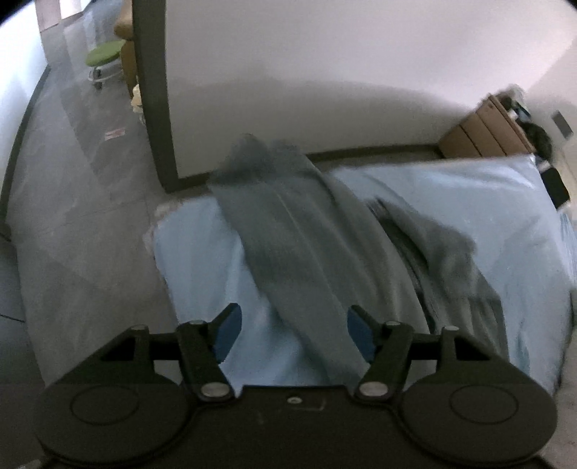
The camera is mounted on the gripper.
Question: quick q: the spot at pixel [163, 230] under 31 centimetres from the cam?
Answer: no

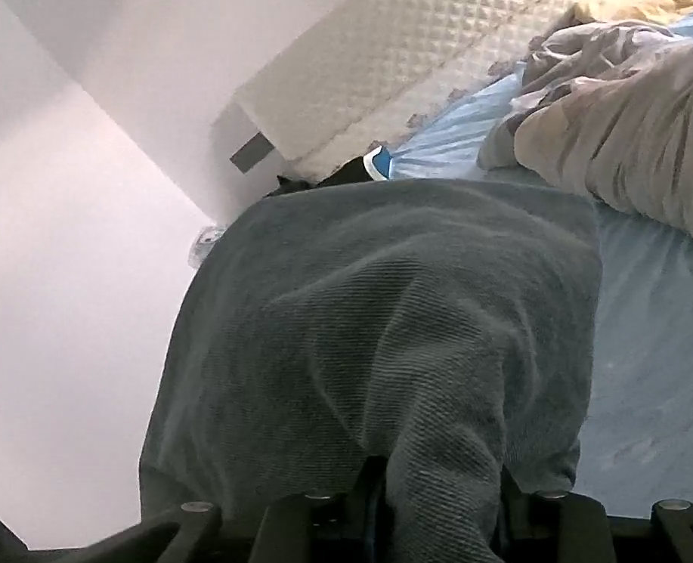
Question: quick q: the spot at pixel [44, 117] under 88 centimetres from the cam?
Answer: no

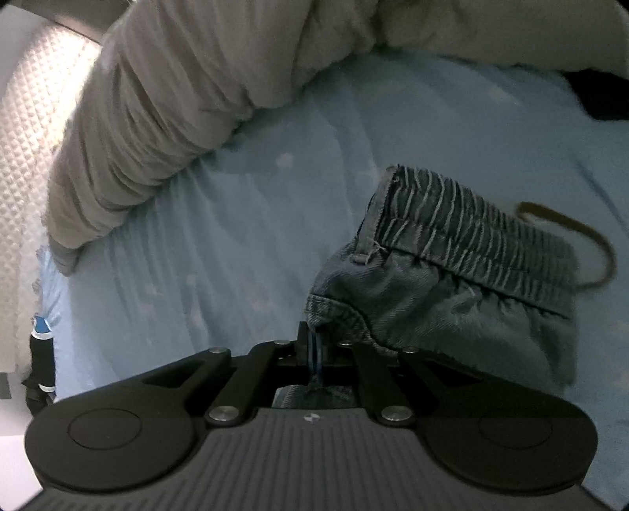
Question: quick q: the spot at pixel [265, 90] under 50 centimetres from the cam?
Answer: yes

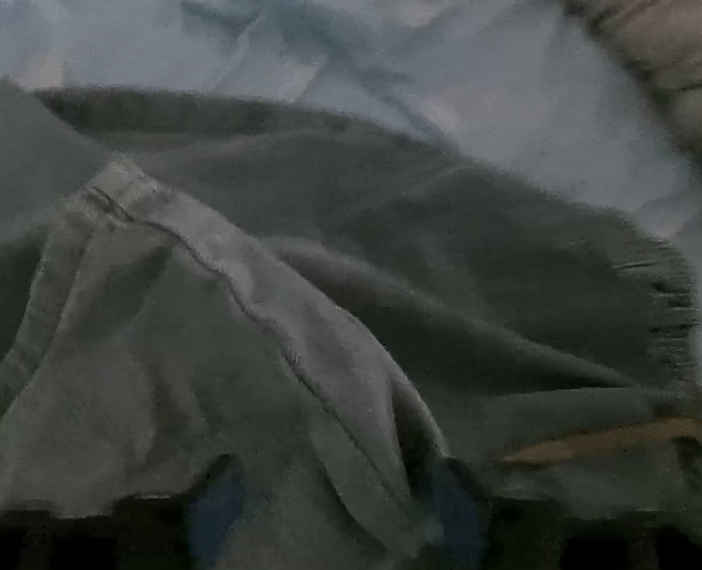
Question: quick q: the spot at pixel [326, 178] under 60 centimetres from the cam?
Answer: yes

